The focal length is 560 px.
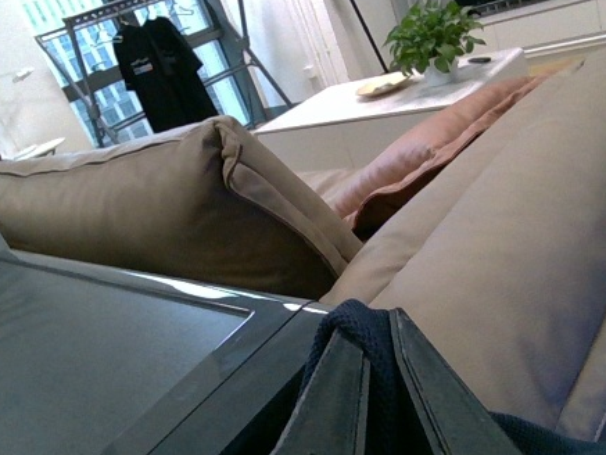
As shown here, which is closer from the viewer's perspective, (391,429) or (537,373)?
(391,429)

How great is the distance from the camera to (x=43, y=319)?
1.333 ft

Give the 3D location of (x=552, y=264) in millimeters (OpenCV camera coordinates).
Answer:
(216, 32, 473)

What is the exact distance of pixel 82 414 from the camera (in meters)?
0.269

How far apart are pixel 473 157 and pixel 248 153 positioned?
0.348 metres

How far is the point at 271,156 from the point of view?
675 millimetres

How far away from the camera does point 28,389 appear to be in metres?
0.319

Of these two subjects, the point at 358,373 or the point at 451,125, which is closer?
the point at 358,373

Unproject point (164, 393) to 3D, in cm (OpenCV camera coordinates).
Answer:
(-6.4, 7.6, 25.5)

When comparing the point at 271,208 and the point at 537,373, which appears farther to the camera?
the point at 271,208

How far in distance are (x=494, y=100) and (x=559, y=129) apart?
44.8 centimetres

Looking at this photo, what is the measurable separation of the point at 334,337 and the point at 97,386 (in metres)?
0.240

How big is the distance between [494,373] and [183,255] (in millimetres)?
414

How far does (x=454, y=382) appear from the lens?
78 mm

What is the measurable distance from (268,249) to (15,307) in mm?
298

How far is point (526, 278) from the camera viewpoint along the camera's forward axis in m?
0.458

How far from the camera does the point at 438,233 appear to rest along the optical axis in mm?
575

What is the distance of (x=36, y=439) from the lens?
0.872 ft

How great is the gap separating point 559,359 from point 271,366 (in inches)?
10.88

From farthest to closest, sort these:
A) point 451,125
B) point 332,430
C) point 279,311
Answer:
1. point 451,125
2. point 279,311
3. point 332,430

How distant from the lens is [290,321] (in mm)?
264

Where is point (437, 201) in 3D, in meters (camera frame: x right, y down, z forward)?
(0.169, -0.032, 0.691)

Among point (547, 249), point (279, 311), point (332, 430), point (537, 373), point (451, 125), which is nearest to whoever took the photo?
point (332, 430)
